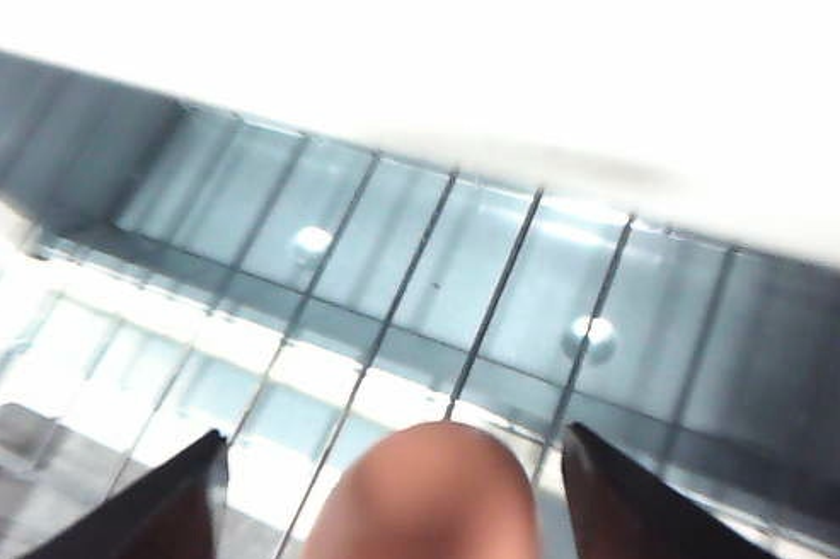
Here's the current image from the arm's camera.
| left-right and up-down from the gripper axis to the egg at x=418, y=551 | 0.003 meters right, 0.020 meters down |
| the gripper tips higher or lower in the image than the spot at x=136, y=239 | lower |
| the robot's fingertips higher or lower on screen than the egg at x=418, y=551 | higher |
